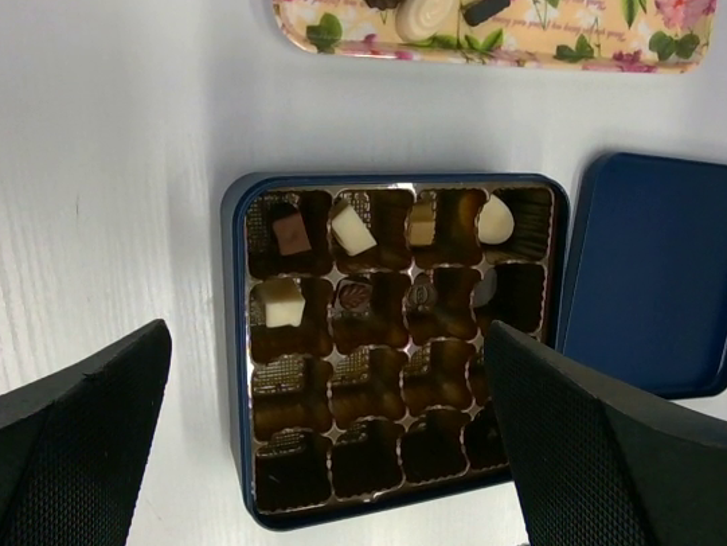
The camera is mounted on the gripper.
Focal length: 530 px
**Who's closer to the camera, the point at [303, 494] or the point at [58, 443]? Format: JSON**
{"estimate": "point at [58, 443]"}

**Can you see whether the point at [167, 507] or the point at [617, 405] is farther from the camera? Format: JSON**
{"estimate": "point at [167, 507]"}

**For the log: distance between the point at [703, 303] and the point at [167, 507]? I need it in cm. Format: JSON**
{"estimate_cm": 42.5}

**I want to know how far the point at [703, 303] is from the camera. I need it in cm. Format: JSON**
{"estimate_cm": 43.3}

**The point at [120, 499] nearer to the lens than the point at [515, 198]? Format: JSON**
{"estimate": true}

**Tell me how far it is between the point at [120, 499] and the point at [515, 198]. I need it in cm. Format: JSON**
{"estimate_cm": 26.7}

